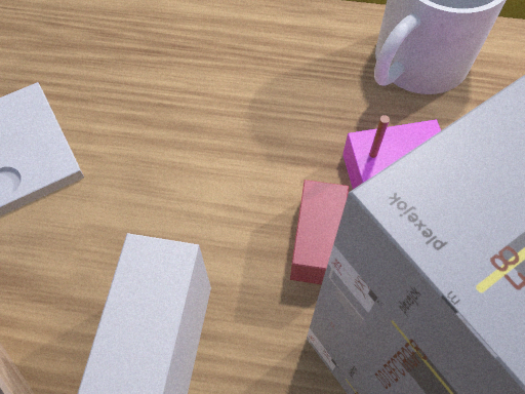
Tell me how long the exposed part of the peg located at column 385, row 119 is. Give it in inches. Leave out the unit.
1.6
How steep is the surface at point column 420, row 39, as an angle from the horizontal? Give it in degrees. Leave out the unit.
90
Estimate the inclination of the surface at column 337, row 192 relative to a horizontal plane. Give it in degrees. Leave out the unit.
0
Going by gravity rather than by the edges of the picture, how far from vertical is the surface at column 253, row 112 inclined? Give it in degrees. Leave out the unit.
90
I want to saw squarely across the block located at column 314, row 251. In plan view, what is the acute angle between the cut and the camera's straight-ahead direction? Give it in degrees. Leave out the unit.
81
